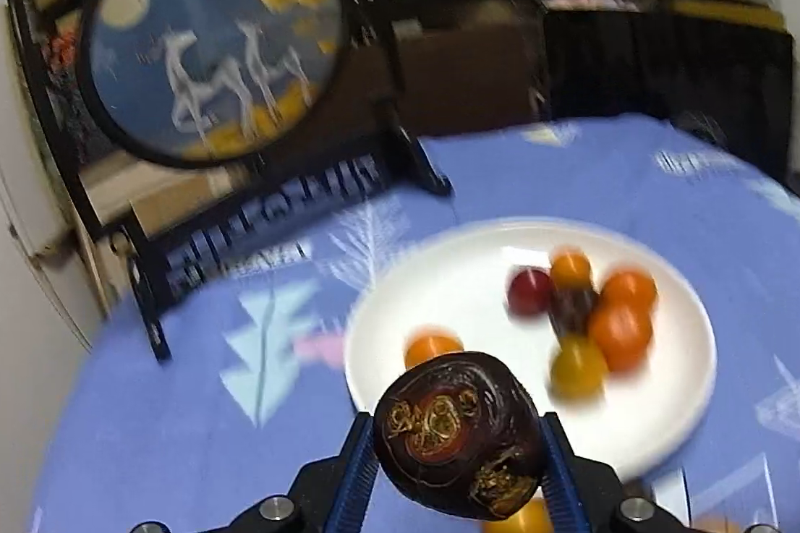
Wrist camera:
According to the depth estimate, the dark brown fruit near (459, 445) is 100 millimeters from the camera.
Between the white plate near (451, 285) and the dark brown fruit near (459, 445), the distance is 276 millimeters.
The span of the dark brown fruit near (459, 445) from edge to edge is 40 millimeters.
